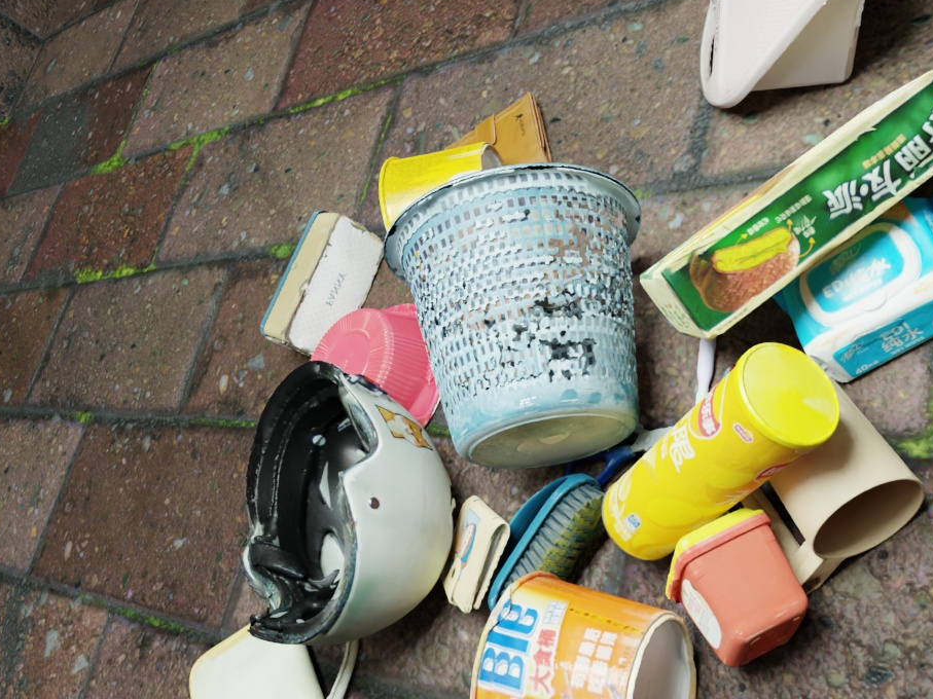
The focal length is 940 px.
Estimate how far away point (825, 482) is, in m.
0.625
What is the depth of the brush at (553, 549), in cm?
79.2
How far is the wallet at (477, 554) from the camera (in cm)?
82.8
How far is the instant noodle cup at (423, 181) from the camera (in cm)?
98.7
